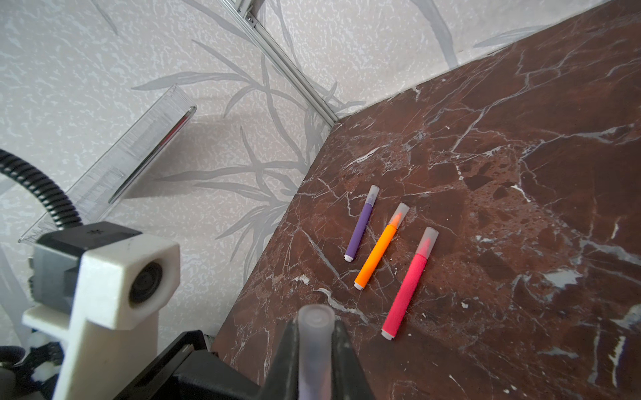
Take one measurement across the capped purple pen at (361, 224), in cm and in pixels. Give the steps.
Real size ≈ 13.8 cm
Edges: (347, 261), (376, 186)
Apparent size = √((376 - 347)² + (261 - 186)²) = 80 px
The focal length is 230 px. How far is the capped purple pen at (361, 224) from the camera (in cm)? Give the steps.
Distance = focal length · real size / apparent size = 230 · 13.8 / 80 = 39.7 cm
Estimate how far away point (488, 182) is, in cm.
27.7
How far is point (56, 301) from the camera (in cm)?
9.1
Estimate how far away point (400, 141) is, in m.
0.446
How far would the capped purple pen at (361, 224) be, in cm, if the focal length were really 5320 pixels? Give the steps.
Distance = focal length · real size / apparent size = 5320 · 13.8 / 80 = 917.7 cm
